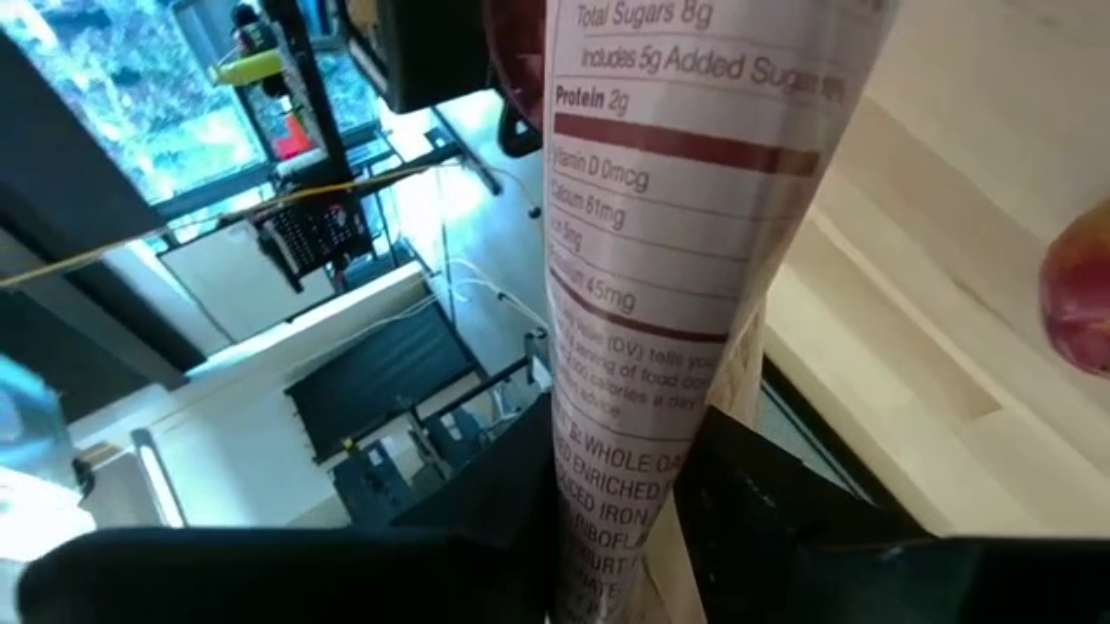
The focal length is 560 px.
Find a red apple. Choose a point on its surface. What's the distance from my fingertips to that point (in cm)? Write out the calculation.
Where the fingertips would meet: pixel (612, 416), depth: about 11.0 cm
Red apple: pixel (1077, 260), depth: about 21.6 cm
Ahead = object depth - fingertip depth = 21.6 - 11.0 = 10.6 cm
Right of the fingertips: about 19.1 cm
Down from the fingertips: about -4.1 cm
Total distance = sqrt(ahead^2 + right^2 + down^2) = sqrt(10.6^2 + 19.1^2 + (-4.1)^2) = 22.2 cm
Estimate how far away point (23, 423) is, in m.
3.469
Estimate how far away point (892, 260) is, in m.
0.360
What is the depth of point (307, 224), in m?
2.381
